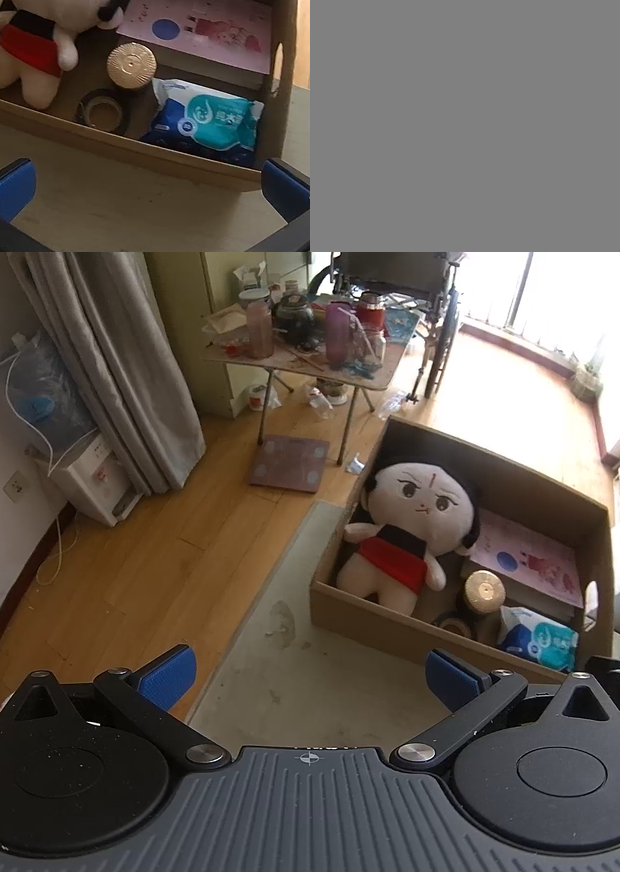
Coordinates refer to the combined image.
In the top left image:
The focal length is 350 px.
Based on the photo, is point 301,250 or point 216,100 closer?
point 301,250

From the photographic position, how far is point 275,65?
1.447 feet

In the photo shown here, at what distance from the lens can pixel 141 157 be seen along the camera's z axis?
33.7 cm

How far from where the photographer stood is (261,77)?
0.423 m

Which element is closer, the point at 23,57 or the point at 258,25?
the point at 23,57

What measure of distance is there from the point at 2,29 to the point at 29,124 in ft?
0.429

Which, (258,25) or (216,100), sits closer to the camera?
(216,100)

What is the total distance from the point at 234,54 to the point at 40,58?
22.5cm

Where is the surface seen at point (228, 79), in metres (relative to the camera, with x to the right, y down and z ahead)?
(0.092, -0.056, 0.432)

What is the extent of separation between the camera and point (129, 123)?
0.418 meters

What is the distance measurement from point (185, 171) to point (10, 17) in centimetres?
26.9

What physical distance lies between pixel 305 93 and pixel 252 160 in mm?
134

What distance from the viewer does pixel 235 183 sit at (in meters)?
0.350

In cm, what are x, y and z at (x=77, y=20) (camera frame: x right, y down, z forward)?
(-8.6, -11.5, 37.6)

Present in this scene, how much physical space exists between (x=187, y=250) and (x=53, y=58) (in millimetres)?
264

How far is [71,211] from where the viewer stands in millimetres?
399

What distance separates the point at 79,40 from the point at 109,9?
80mm

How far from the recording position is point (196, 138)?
36.8 centimetres

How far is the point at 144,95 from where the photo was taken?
0.430 metres

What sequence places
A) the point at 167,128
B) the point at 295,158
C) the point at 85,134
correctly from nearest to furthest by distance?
1. the point at 85,134
2. the point at 167,128
3. the point at 295,158

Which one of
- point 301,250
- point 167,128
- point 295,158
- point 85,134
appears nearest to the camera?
point 301,250

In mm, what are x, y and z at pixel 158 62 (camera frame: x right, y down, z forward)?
(4, -78, 435)

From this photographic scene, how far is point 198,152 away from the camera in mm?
375
